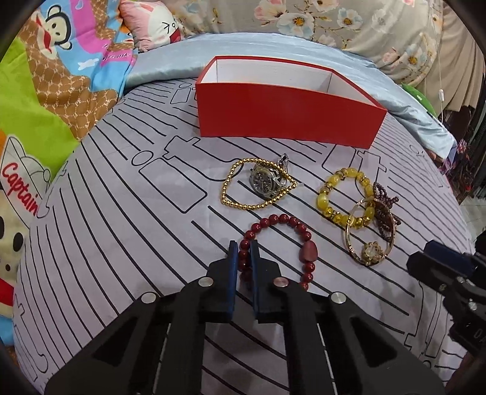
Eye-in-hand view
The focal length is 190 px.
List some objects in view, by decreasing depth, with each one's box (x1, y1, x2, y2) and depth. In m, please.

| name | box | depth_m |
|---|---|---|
| light blue blanket | [126, 33, 456, 158] | 0.364 |
| red box | [196, 56, 386, 149] | 0.164 |
| silver wristwatch | [249, 154, 289, 199] | 0.152 |
| gold bangle | [221, 158, 298, 210] | 0.149 |
| dark red bead bracelet | [238, 214, 318, 290] | 0.124 |
| gold bangle | [345, 197, 396, 266] | 0.121 |

